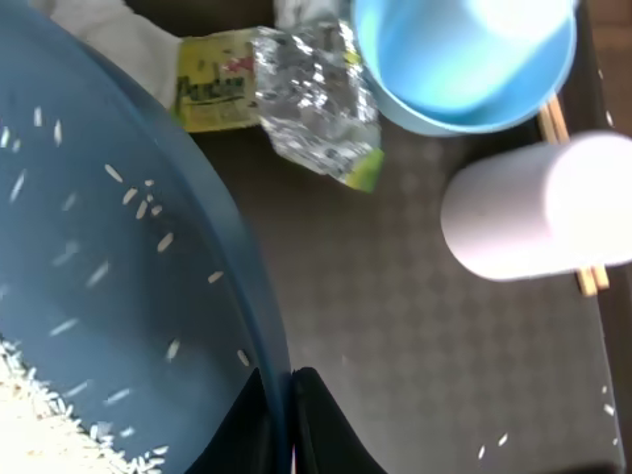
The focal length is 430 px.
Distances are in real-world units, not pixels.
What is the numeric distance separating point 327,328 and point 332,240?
5.2 centimetres

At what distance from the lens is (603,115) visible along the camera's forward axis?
0.290 metres

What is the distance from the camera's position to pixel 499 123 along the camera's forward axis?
22.8 cm

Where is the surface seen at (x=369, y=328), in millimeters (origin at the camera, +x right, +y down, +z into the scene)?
(31, 54, 255)

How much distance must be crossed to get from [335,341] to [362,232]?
66 millimetres

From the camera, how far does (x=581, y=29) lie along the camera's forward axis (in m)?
0.290

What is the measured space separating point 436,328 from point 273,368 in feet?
0.675

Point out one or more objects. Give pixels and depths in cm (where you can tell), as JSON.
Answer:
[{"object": "plate", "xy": [92, 237]}, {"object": "foil wrapper", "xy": [303, 91], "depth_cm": 23.0}]

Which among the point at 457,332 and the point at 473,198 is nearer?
the point at 473,198

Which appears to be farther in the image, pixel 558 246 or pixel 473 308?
pixel 473 308

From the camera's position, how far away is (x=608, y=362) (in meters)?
0.277

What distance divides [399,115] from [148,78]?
133 millimetres

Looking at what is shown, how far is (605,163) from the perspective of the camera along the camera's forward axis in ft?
0.624

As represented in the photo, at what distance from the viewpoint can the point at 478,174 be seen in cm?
24.3

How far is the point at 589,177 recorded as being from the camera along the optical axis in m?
0.189

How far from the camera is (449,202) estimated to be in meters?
0.261

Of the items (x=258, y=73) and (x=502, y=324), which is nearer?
(x=258, y=73)

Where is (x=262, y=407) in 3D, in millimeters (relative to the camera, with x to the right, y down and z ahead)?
(-9, 29, 72)
